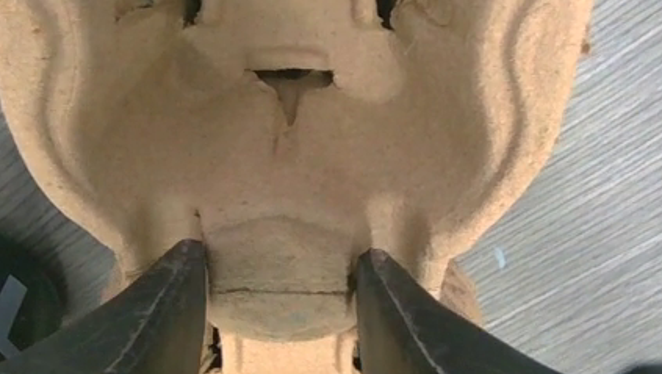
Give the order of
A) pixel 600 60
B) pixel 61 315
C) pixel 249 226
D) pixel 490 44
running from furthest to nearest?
1. pixel 61 315
2. pixel 600 60
3. pixel 249 226
4. pixel 490 44

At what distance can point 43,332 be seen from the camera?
0.211 meters

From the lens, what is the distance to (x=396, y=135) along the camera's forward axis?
15.8 cm

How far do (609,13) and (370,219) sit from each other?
111mm

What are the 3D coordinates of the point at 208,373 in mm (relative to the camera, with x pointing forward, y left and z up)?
(210, 38, -58)

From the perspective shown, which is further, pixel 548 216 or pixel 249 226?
pixel 548 216

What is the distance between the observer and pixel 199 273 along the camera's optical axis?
13.1 cm

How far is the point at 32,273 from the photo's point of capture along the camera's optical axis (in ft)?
0.720

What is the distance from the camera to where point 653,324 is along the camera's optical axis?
26.3cm

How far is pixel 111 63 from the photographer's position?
132 mm

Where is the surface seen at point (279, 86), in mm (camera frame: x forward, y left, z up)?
(168, 13, 25)

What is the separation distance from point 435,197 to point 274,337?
4.8cm

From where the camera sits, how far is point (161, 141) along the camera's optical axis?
0.494 feet

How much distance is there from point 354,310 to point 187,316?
1.83 inches

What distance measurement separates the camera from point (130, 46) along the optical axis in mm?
138

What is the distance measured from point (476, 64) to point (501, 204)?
0.028 meters

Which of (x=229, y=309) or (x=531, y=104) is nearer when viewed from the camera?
(x=531, y=104)

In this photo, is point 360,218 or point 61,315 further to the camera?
point 61,315

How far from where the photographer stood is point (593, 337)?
0.265 m

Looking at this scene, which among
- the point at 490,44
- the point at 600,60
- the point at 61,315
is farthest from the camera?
the point at 61,315

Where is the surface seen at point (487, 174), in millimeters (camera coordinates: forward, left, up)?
(133, -30, 2)

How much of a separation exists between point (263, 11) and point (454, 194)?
0.203 feet
